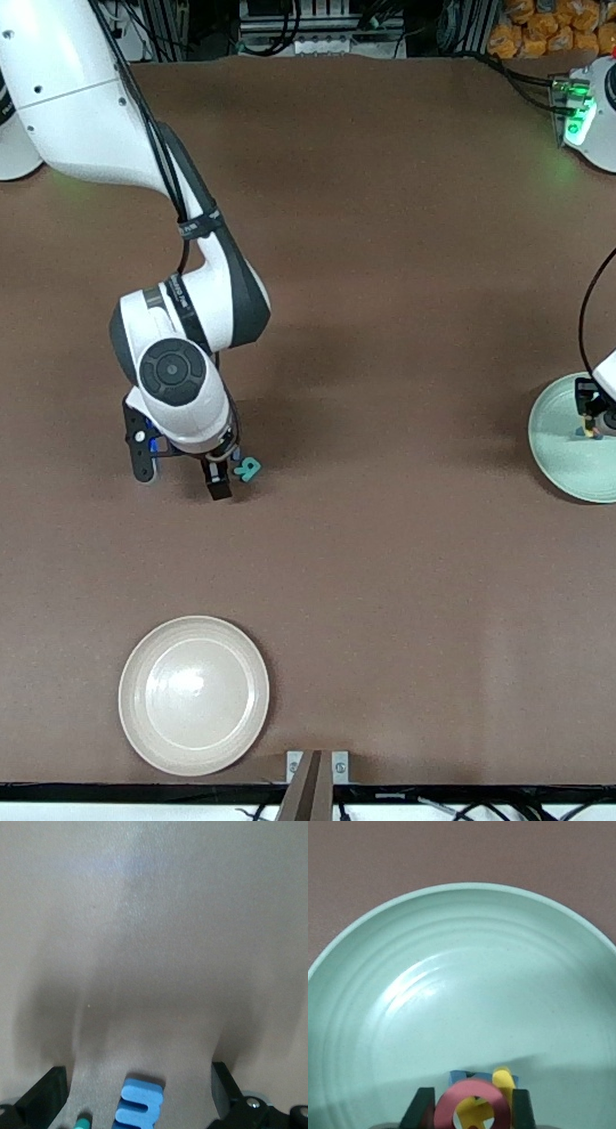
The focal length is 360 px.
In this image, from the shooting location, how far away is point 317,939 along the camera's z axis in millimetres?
221

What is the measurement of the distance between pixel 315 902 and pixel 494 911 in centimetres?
10.7

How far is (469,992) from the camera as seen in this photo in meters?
0.207

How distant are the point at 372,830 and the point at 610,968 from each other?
0.515 ft

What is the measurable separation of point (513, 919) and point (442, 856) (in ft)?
0.188

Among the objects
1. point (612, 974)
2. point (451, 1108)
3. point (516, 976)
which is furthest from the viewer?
point (516, 976)

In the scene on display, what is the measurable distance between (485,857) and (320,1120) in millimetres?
175

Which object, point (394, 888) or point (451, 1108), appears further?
point (394, 888)

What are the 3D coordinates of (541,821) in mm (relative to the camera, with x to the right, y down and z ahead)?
(46, -89, 208)

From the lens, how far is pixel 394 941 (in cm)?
20.4

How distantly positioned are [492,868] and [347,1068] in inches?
5.62

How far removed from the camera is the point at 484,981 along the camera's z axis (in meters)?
0.206

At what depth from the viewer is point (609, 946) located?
0.574 feet

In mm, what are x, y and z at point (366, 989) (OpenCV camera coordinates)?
(-54, 9, 210)

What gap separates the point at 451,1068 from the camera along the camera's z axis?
0.208m

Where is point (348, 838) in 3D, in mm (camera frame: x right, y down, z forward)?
(-66, -80, 219)

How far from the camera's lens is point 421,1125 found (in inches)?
5.36

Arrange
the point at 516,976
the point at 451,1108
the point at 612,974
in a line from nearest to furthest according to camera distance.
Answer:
the point at 451,1108, the point at 612,974, the point at 516,976

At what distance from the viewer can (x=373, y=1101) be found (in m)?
0.212

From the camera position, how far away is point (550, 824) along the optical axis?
0.208 metres

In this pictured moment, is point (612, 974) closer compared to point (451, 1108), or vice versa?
point (451, 1108)

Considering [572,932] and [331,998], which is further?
[331,998]

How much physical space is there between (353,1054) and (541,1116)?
0.114m
